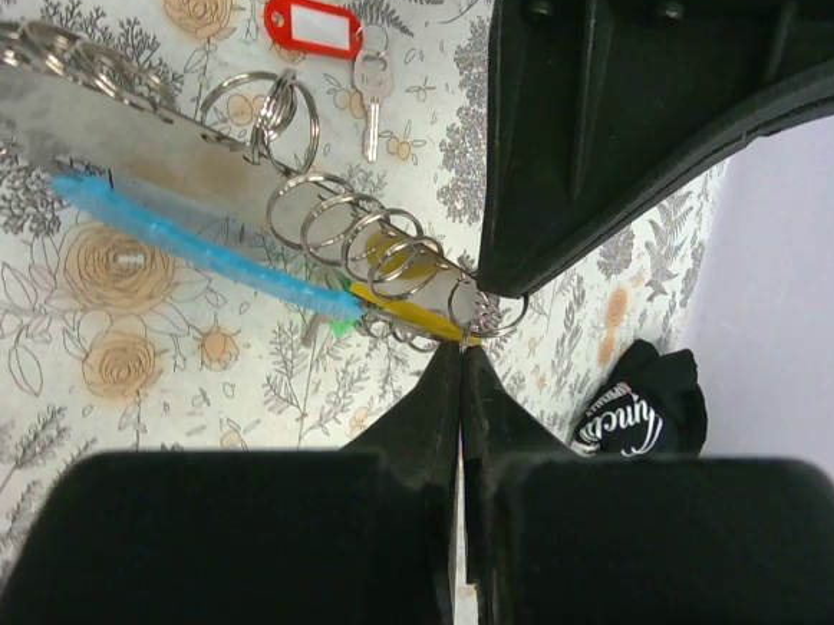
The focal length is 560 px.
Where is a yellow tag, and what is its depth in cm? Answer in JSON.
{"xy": [409, 315], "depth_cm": 16.4}
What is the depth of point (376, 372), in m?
0.322
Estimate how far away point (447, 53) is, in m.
0.305
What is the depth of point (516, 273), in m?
0.151
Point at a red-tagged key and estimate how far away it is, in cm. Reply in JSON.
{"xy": [316, 26], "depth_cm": 24.6}
